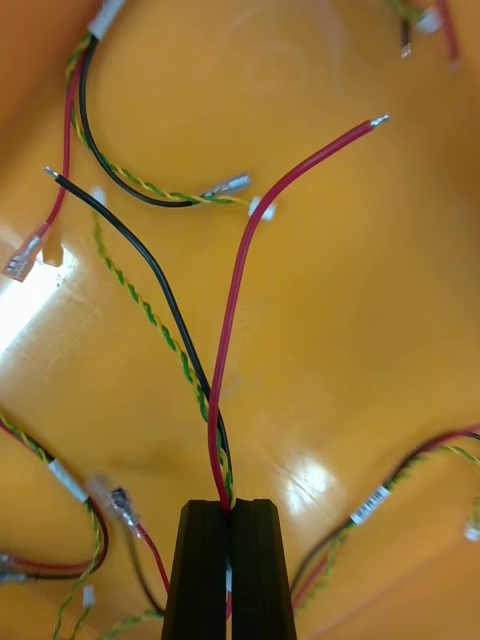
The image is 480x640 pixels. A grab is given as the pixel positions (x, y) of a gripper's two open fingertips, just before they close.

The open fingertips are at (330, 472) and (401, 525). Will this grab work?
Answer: Yes

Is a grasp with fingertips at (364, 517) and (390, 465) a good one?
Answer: No

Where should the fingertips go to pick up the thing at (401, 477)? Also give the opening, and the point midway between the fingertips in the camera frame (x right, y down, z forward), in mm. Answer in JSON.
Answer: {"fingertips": [[351, 476], [401, 507]], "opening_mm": 30, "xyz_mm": [67, 79, 179]}

